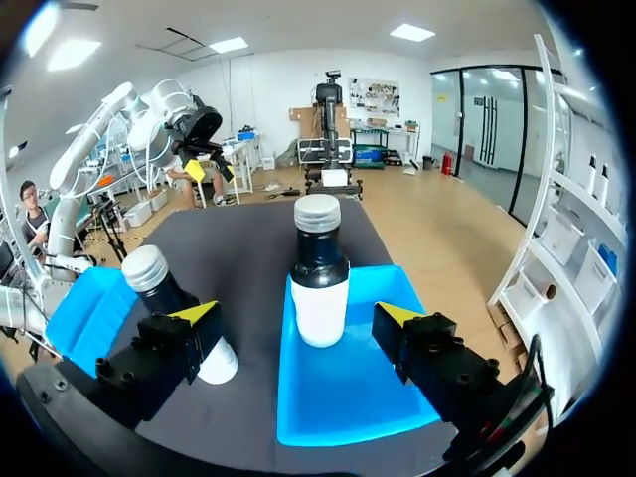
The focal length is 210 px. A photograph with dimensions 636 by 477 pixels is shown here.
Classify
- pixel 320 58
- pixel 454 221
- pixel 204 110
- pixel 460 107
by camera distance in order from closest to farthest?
pixel 204 110 < pixel 454 221 < pixel 460 107 < pixel 320 58

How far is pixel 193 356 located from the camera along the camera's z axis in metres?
0.065

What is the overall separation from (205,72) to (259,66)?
121.2 centimetres

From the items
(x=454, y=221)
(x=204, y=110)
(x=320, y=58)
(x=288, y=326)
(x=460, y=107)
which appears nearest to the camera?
(x=288, y=326)

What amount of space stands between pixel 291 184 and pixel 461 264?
97.44 inches

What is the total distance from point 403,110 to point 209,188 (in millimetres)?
4007

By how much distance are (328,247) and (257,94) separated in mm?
4353

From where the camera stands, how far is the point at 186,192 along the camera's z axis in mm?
1969

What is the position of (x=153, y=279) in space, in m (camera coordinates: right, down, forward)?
(-0.116, 0.037, 0.127)

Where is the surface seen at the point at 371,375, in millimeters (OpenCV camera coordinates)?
(83, 182, 213)

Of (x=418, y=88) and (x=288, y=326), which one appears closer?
(x=288, y=326)

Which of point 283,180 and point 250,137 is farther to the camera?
point 283,180

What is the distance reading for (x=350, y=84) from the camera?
3.354 metres

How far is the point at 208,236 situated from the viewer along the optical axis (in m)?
0.532

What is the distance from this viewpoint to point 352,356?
240 millimetres

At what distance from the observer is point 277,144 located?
398.4 centimetres

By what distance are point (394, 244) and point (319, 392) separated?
5.483 feet

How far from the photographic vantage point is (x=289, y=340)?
0.209m

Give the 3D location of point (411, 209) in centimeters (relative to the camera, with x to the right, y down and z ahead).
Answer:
(123.0, -26.4, 221.4)

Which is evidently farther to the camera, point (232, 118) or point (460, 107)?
point (232, 118)

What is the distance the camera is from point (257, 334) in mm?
284

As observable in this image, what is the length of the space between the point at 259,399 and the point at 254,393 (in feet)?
0.040

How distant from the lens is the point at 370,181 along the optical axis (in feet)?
9.843
